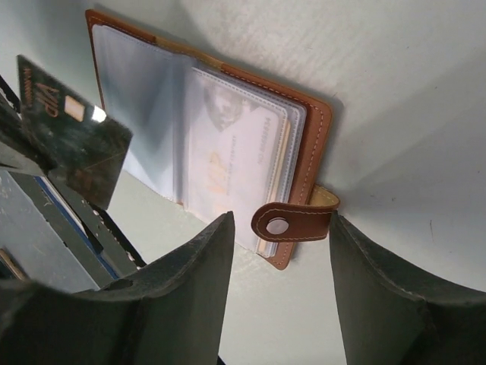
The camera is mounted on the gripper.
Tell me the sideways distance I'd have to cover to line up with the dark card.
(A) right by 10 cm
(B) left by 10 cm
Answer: B
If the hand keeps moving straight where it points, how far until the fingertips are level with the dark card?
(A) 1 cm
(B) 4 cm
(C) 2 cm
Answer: B
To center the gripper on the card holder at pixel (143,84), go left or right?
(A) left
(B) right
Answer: A
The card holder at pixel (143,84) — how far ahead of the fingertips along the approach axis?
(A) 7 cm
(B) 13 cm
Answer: A
